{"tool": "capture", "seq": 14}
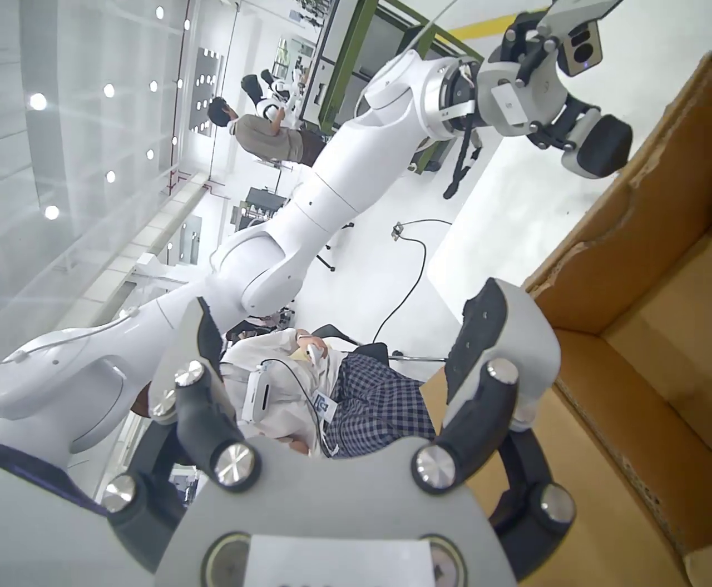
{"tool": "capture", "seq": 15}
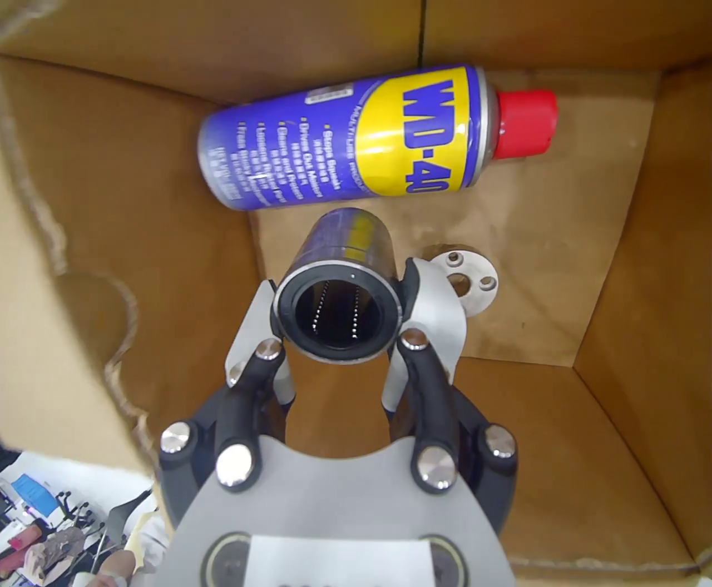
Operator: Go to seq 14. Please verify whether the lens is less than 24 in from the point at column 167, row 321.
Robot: yes
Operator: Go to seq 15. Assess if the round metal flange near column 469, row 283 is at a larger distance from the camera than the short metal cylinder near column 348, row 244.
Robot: yes
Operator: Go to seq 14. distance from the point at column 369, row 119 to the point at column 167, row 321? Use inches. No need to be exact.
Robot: 14 in
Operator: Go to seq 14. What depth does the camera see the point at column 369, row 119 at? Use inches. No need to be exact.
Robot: 12 in
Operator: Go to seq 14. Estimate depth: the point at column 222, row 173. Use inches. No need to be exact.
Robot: 191 in
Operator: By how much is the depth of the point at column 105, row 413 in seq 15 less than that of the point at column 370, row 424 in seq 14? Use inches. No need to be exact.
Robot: 22 in
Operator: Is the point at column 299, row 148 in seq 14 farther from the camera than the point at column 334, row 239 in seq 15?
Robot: yes
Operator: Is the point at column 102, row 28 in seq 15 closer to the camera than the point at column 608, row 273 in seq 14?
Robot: yes
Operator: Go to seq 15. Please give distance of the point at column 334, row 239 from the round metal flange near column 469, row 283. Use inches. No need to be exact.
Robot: 5 in
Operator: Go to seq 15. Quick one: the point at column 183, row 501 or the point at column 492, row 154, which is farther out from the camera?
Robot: the point at column 492, row 154
